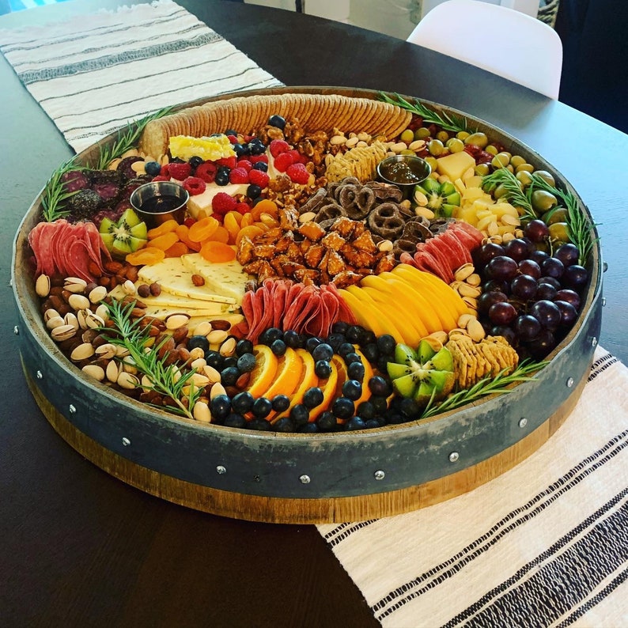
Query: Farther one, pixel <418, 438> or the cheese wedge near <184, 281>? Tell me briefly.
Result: I'd go with the cheese wedge near <184, 281>.
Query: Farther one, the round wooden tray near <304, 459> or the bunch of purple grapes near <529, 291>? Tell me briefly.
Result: I'd go with the bunch of purple grapes.
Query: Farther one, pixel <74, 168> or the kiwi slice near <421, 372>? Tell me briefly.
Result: I'd go with pixel <74, 168>.
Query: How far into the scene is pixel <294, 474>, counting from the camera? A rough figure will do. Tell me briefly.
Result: Approximately 758 millimetres.
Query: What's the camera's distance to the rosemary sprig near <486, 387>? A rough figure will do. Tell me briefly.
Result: Roughly 805 millimetres.
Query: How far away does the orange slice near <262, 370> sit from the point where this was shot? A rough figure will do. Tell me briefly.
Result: Roughly 847 millimetres.
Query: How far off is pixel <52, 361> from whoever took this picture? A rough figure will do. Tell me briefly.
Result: Its depth is about 806 millimetres.
